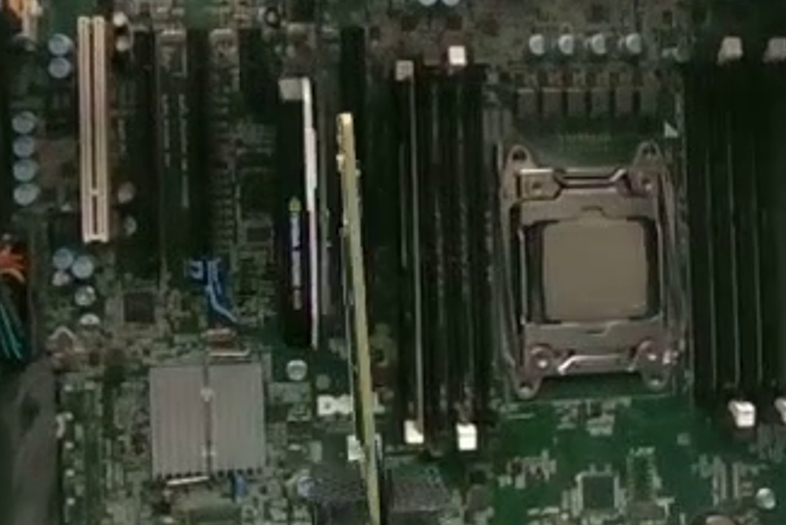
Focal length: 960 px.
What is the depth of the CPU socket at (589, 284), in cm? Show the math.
True size: about 8.4 cm
Edge pixels: (586, 168), (592, 374)
Size in pixels = sqrt((592 - 586)^2 + (374 - 168)^2) = 206 px
Distance = focal length * true size / size in pixels = 960 * 8.4 / 206 = 39.1 cm
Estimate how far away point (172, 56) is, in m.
0.381
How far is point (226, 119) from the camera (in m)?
0.382
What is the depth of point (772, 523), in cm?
40.0
